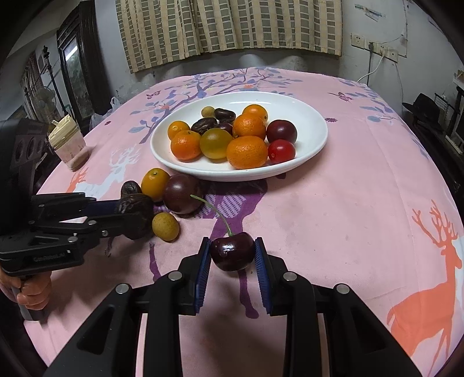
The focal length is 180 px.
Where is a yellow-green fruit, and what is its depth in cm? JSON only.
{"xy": [165, 225], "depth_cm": 15.1}
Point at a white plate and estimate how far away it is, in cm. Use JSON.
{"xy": [310, 123], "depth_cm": 23.9}
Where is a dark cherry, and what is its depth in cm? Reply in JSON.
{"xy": [279, 128], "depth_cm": 19.5}
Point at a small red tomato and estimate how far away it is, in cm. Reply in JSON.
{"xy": [281, 151], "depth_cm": 17.9}
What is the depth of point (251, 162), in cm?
17.5
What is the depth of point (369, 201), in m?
0.153
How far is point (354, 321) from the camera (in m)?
0.047
